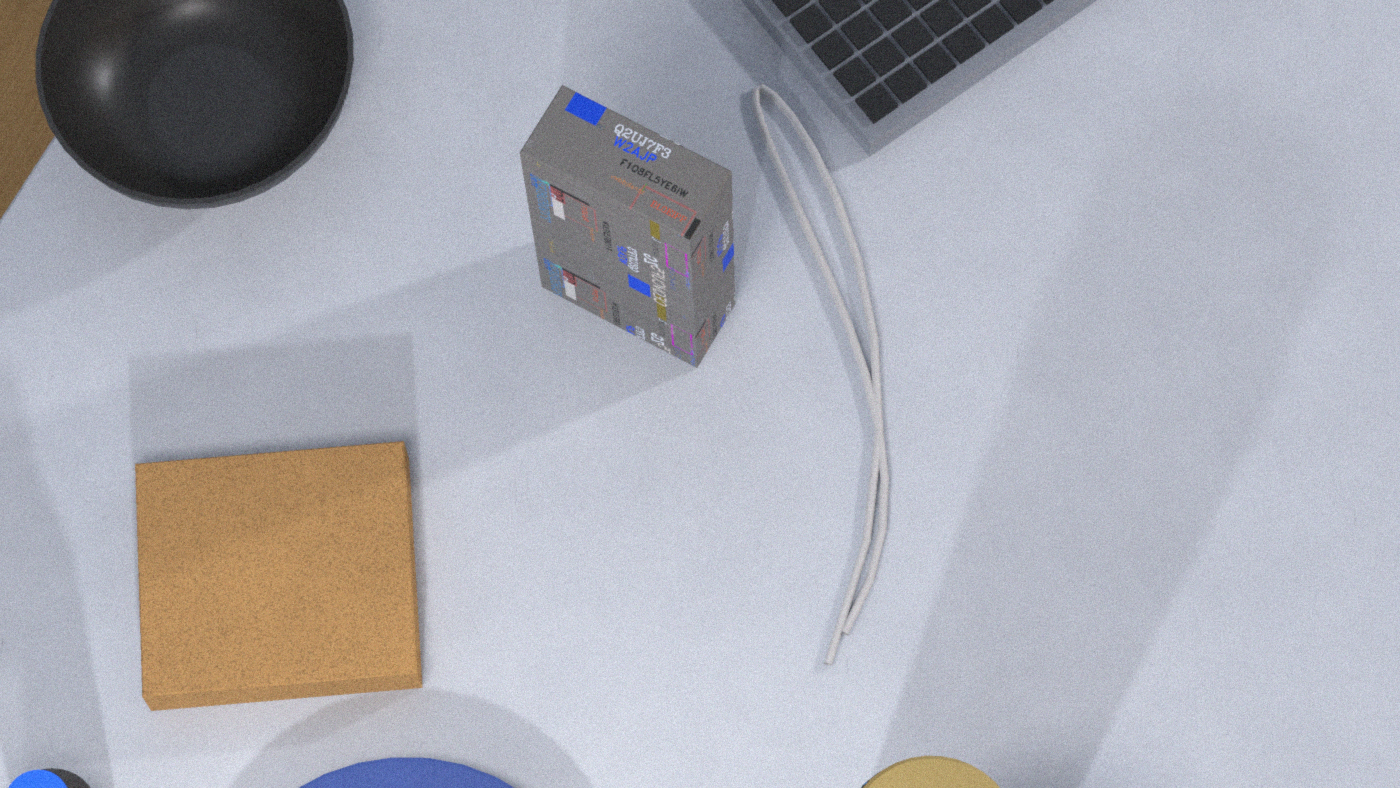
How far is the bowl near <193, 92> from where the picture was taken? Roughly is fine.
1.9 metres

Tell me if the surface at <18, 346> is beyond 4 metres from the camera. Yes or no?
No

What's the 3D distance the box near <277, 576> to the bowl near <193, 92>? Roughly is fine.
0.3 metres

From the camera's point of view, is the surface at <267, 513> or the surface at <39, 130> farther away?
The surface at <39, 130>

If you measured straight from the surface at <229, 23> to the surface at <39, 130> with a ruler, what would you get? Roughly is fine.
0.8 metres

